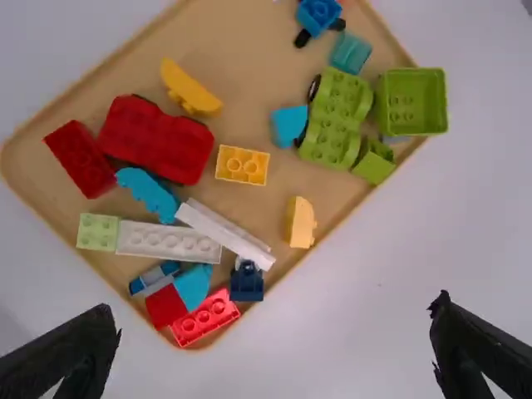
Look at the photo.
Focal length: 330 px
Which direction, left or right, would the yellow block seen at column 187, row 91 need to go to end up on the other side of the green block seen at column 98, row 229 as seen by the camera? left
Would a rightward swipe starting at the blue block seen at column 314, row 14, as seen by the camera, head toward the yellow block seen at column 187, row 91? no
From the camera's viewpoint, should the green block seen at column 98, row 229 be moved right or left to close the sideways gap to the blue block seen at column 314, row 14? right
